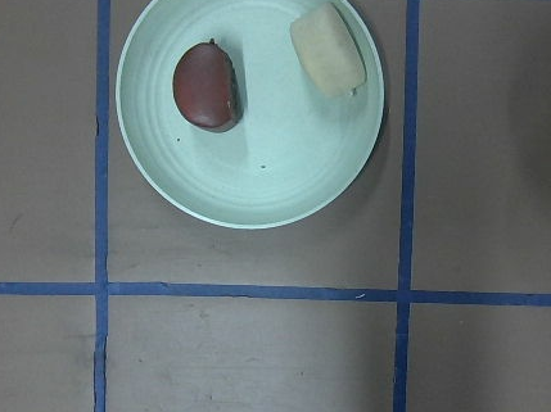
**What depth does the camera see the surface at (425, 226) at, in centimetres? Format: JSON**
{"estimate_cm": 46.4}

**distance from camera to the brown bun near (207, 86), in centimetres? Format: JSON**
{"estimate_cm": 43.3}

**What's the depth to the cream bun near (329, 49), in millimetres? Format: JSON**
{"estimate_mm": 429}

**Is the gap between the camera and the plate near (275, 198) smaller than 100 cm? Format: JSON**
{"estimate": true}

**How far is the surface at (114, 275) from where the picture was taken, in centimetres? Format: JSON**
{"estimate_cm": 48.6}

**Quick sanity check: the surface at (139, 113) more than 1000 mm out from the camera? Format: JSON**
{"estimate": false}

